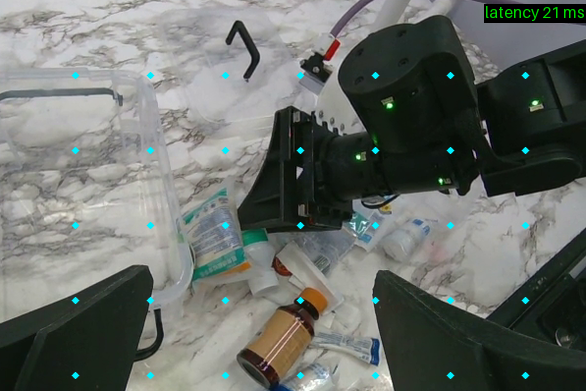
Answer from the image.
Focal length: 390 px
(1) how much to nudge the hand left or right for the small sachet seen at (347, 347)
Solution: Roughly 81 millimetres right.
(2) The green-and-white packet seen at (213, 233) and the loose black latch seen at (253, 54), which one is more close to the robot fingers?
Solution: The green-and-white packet is closer.
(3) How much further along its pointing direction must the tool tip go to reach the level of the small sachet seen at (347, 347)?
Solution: 79 millimetres or so.
